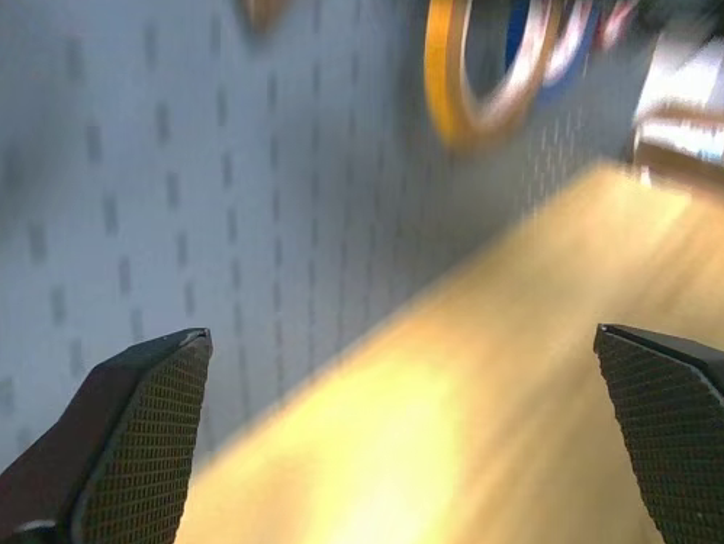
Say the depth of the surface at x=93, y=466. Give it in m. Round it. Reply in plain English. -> I'd estimate 0.06 meters.
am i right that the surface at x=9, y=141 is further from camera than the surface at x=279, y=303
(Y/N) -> N.
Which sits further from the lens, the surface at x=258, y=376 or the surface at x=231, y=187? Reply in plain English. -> It's the surface at x=258, y=376.
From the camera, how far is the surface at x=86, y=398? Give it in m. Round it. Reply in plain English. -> It's 0.07 meters away.
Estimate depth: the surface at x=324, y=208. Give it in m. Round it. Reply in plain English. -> I'd say 0.27 meters.
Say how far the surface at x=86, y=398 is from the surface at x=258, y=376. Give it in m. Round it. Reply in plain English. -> Looks like 0.21 meters.
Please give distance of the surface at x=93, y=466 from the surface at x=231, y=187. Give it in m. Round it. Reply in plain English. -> approx 0.17 meters
